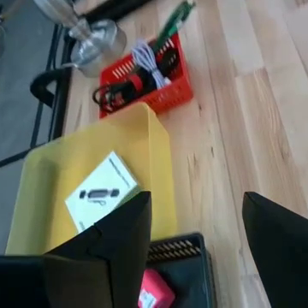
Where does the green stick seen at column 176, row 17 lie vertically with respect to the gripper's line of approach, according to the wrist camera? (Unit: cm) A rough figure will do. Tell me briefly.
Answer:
A correction of 11 centimetres up.
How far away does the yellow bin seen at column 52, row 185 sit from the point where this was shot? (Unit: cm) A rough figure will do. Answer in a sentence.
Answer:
It's 49 centimetres away.
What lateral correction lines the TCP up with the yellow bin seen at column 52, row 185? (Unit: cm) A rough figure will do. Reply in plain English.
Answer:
Roughly 23 centimetres left for the yellow bin seen at column 52, row 185.
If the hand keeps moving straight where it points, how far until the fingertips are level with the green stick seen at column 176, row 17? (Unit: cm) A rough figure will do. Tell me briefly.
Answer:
34 centimetres or so.
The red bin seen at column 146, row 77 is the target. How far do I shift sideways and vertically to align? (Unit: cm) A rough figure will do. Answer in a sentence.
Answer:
Adjust 5 centimetres left and 2 centimetres up.
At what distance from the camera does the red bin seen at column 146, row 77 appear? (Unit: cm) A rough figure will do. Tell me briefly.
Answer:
Close to 43 centimetres.
